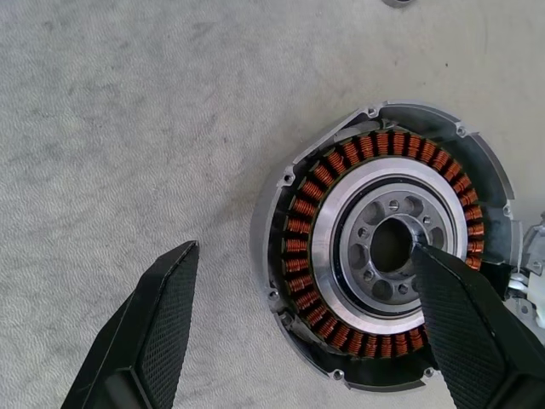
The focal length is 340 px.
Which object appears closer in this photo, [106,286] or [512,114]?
[106,286]

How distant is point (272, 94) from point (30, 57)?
0.08m

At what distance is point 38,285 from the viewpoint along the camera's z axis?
0.357 feet

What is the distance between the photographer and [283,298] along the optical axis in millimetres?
110

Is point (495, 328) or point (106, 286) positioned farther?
point (106, 286)

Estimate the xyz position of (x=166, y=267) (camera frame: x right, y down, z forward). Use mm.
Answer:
(-24, 16, 81)

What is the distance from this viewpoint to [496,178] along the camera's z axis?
0.13 m

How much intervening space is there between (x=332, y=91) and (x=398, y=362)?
0.349ft

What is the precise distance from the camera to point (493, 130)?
0.518ft

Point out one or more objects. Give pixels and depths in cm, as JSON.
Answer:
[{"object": "motor housing", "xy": [387, 247], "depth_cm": 11.9}]

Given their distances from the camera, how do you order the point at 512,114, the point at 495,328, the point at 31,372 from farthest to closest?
the point at 512,114
the point at 31,372
the point at 495,328

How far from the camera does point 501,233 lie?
126 millimetres

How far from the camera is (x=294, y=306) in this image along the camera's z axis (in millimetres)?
109

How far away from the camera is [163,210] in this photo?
4.64 inches

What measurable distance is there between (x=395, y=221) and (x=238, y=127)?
6.7cm

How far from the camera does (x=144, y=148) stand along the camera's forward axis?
4.62 inches

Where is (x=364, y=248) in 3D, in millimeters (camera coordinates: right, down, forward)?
(32, 16, 112)
